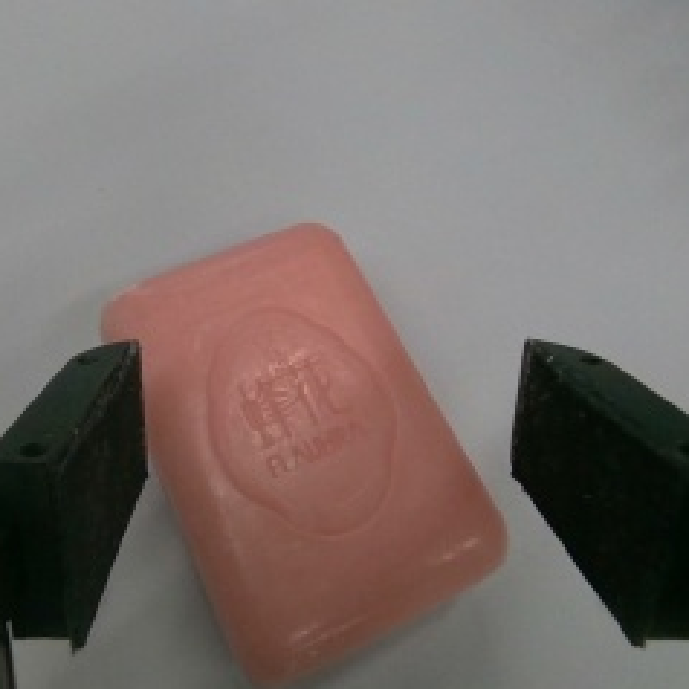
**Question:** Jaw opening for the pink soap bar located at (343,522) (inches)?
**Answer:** I'd say 2.0 in.

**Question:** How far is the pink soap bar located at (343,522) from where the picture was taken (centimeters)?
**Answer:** It's about 10.7 cm away.

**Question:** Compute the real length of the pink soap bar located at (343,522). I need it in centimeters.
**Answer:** I make the pink soap bar located at (343,522) about 7.5 cm.

